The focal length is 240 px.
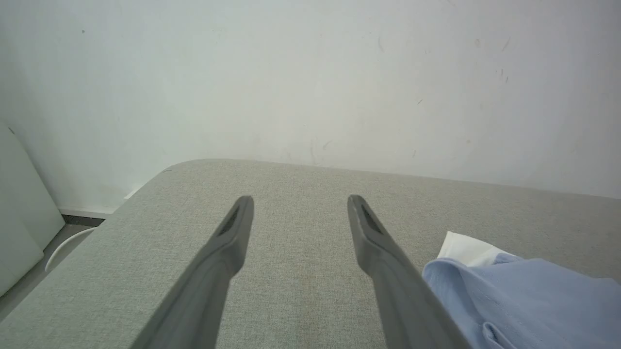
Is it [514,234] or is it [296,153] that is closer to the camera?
[514,234]

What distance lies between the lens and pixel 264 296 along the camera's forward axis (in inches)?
8.53

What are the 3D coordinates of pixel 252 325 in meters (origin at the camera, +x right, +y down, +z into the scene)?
(-0.046, 0.130, 0.194)

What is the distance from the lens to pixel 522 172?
634mm

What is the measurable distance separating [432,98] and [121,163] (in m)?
0.864

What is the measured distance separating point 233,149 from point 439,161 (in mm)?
554

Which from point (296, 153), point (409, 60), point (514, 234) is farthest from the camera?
point (296, 153)

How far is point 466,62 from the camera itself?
0.495 metres

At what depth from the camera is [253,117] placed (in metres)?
0.596

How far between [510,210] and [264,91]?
0.521m

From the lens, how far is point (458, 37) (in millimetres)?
470

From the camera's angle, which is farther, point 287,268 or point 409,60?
point 409,60

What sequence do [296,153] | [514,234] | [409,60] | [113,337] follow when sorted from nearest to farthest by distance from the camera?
[113,337] < [514,234] < [409,60] < [296,153]

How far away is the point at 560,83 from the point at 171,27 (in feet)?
2.847

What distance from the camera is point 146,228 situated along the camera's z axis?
292 millimetres

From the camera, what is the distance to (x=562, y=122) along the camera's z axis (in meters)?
0.554

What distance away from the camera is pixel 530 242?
0.290 meters

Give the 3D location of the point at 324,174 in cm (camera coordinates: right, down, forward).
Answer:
(2.9, 1.2, 43.6)

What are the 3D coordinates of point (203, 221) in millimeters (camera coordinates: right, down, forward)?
(-133, 67, 301)

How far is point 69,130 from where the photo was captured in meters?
0.635

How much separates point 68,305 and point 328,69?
1.760 feet

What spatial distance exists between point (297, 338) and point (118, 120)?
70.5cm

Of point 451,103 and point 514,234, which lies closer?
point 514,234
